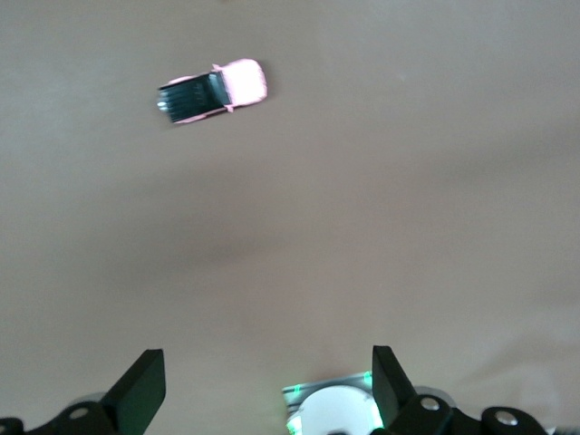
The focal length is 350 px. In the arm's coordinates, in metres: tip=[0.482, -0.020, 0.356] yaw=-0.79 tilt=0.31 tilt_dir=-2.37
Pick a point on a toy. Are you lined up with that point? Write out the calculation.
Toy: pixel (213, 91)
Where the gripper would land: (285, 165)
Gap right in the picture ~ -0.085 m
Gap up in the picture ~ 0.103 m
Picture right, in the arm's axes = (cos(yaw), sin(yaw)) = (cos(-0.79), sin(-0.79)) = (0.704, -0.710)
Picture up, in the arm's axes = (-sin(yaw), cos(yaw)) = (0.710, 0.704)
Move = gap right * picture right + gap up * picture up = -0.085 * (0.704, -0.710) + 0.103 * (0.710, 0.704) = (0.013, 0.133) m
Target = tip + move = (0.482, -0.020) + (0.013, 0.133) = (0.495, 0.113) m
Length of the move = sqrt(0.013**2 + 0.133**2) = 0.134 m
Lined up (within 0.02 m)? 0.134 >= 0.02, so no
